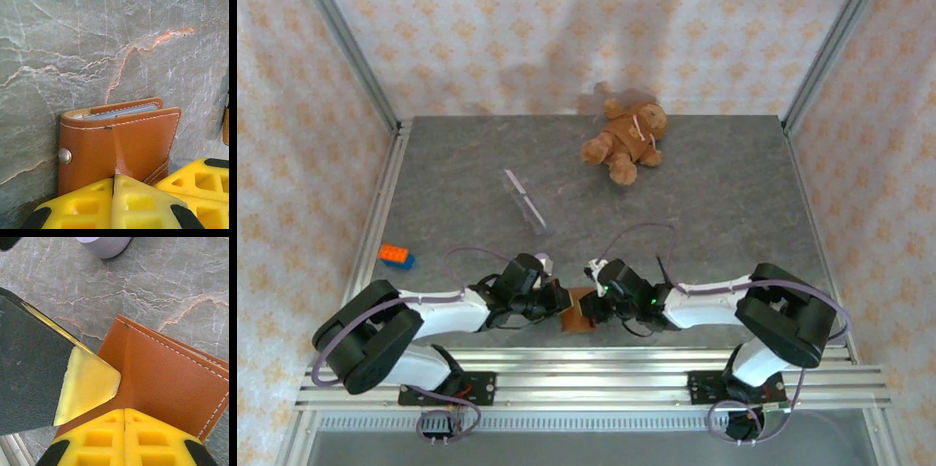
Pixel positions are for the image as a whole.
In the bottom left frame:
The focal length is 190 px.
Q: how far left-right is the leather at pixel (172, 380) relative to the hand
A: About 2.1 cm to the right, I think.
